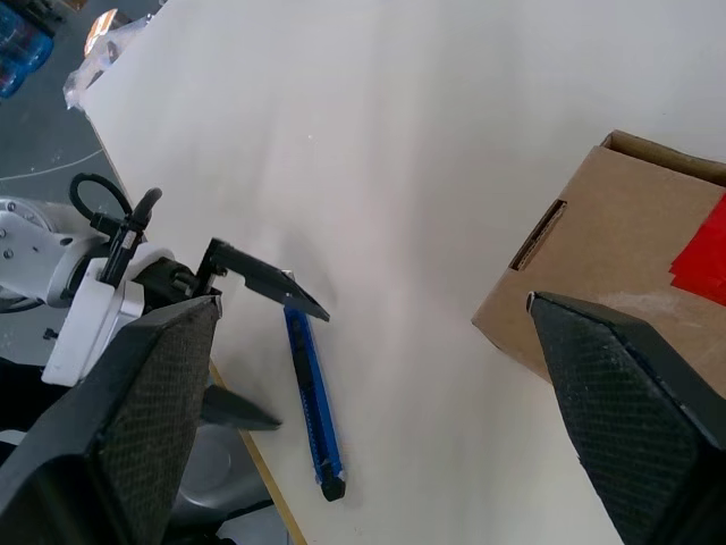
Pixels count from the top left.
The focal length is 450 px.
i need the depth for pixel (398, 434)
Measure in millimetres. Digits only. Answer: 230
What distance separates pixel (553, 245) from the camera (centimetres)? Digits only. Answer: 16.9
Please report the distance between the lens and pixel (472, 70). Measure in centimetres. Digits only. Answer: 28.9
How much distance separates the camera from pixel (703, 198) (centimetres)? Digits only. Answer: 15.0
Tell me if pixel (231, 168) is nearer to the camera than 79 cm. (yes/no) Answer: yes
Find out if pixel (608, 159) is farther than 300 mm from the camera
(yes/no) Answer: no
